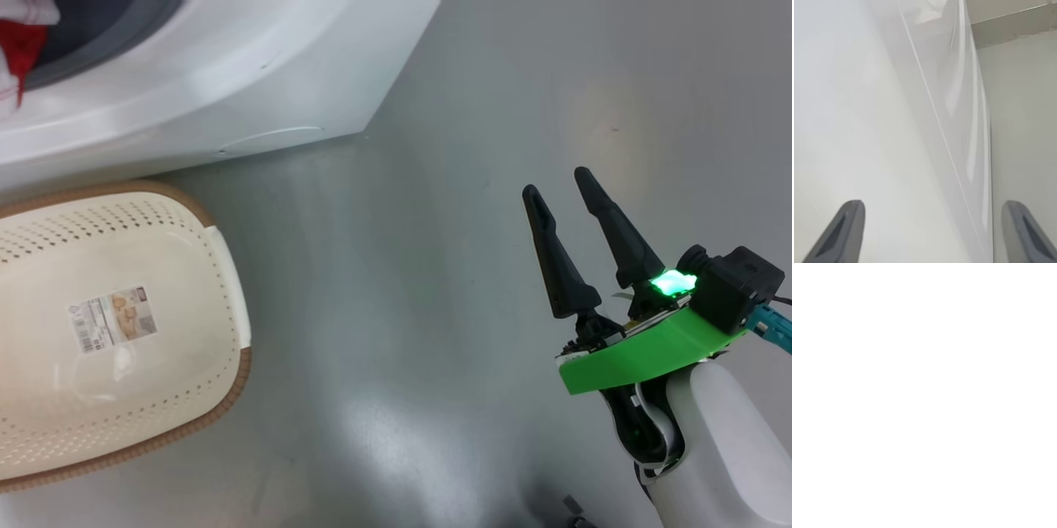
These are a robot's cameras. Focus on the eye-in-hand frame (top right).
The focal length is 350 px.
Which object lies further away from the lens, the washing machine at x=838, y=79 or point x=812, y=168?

point x=812, y=168

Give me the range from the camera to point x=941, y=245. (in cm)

28.4 centimeters

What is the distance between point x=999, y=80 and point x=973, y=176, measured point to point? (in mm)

425 millimeters

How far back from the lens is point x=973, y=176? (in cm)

36.7 centimeters

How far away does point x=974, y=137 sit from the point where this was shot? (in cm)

41.5 centimeters

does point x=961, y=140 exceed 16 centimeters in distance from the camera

yes

